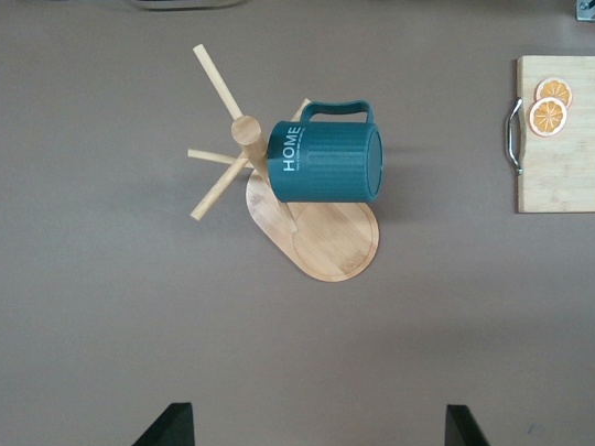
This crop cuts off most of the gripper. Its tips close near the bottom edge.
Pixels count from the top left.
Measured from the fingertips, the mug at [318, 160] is 29 cm away.
